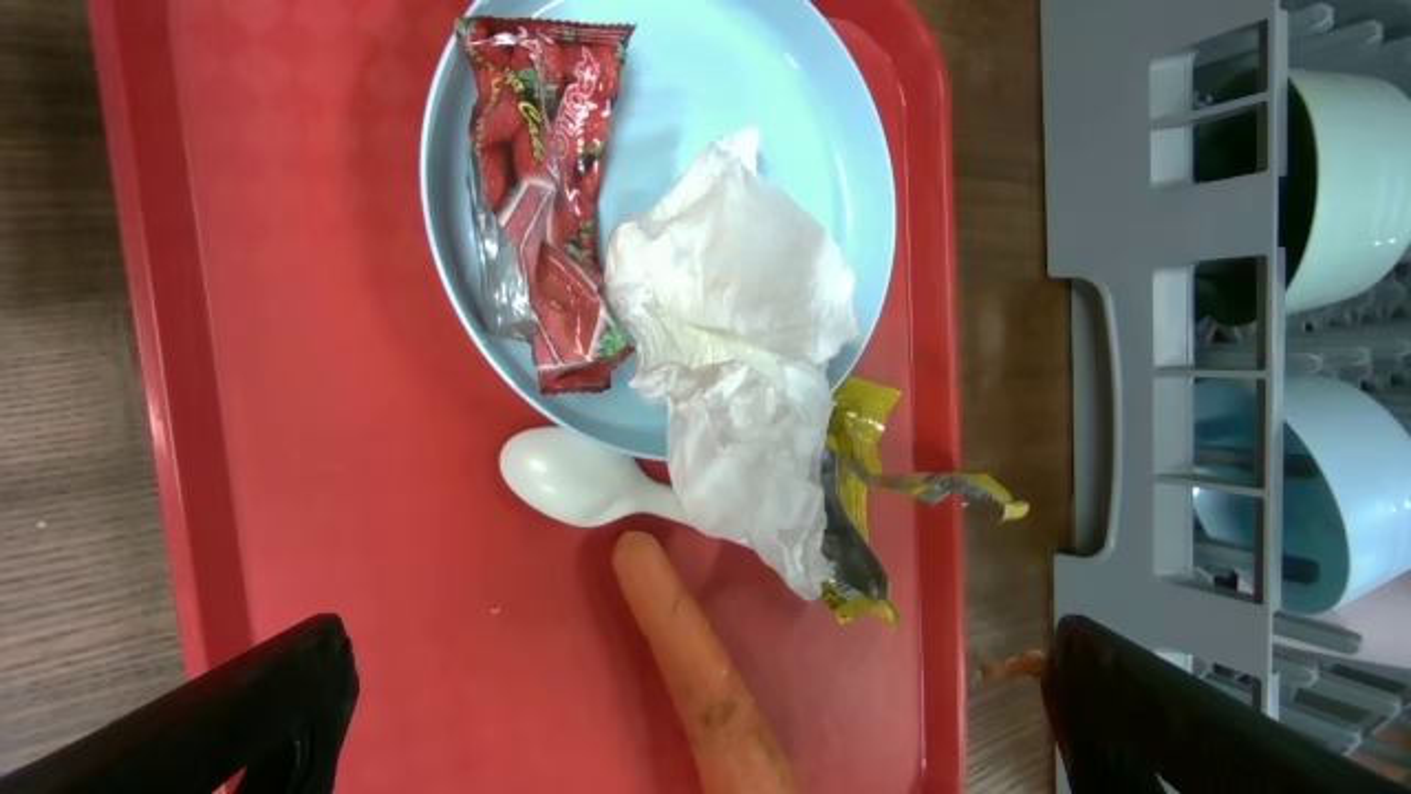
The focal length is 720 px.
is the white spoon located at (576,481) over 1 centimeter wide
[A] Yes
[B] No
A
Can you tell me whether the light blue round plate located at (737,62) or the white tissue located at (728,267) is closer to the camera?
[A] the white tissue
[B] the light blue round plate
A
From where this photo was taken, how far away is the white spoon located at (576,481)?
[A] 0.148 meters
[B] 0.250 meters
B
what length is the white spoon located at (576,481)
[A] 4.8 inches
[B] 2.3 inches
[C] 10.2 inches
B
